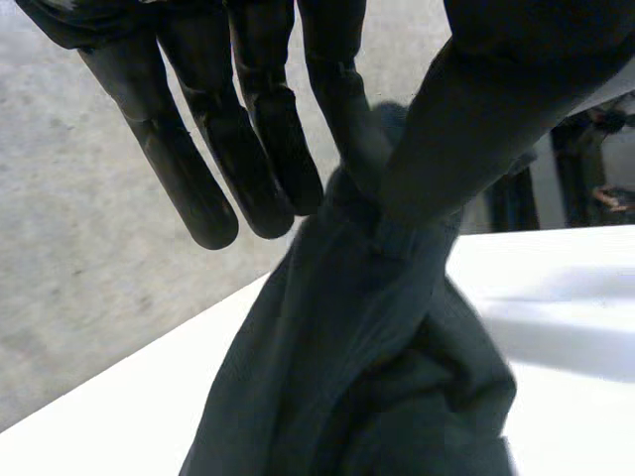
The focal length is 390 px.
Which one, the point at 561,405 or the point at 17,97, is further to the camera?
the point at 17,97

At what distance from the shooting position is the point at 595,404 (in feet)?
0.92

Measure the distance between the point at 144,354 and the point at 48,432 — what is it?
174mm

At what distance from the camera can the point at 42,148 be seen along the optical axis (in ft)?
1.98

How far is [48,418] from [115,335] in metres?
0.15

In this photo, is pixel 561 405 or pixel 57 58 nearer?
pixel 561 405

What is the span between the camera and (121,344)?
2.202ft

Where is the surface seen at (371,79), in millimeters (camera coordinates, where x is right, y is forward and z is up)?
(158, 1151, 479)

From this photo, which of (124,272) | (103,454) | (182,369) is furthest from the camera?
(124,272)

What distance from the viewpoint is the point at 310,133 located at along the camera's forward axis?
100.2cm

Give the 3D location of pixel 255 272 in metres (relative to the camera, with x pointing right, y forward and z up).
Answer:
(-0.141, 0.877, -0.070)

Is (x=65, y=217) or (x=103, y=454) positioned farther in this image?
(x=65, y=217)

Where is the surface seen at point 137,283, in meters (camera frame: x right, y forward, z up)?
(-0.324, 0.695, -0.075)

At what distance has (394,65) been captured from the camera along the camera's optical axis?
123.5 centimetres

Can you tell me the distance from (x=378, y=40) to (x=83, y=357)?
1.12 meters

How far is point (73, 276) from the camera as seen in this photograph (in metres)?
0.63

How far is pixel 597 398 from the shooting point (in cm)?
28.2

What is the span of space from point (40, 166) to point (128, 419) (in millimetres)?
412

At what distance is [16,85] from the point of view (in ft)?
1.92

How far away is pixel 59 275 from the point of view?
24.05 inches

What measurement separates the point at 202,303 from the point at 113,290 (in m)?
0.17

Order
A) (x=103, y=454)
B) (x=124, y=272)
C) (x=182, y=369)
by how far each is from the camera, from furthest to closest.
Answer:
1. (x=124, y=272)
2. (x=182, y=369)
3. (x=103, y=454)

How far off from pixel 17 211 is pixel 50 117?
0.16m
